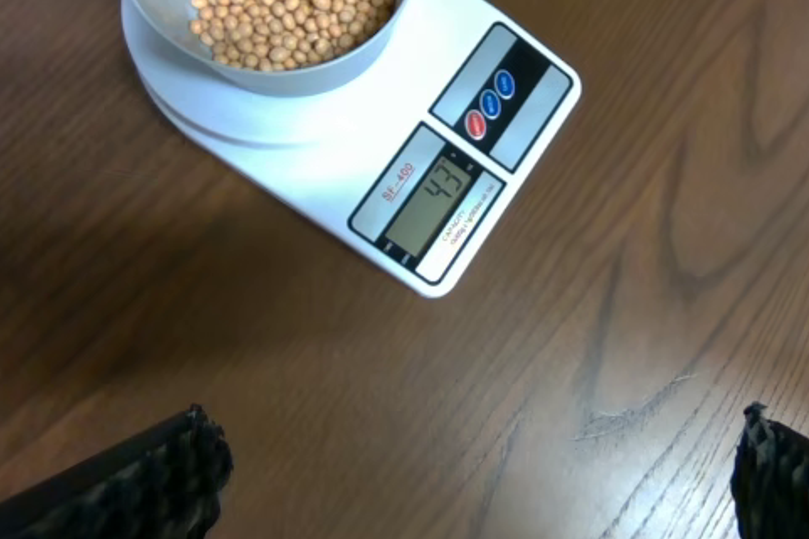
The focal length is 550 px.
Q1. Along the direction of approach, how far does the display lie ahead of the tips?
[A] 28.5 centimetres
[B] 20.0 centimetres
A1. B

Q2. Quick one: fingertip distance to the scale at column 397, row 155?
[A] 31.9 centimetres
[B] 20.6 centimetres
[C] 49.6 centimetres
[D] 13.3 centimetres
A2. B

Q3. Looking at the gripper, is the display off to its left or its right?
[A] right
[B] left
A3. B

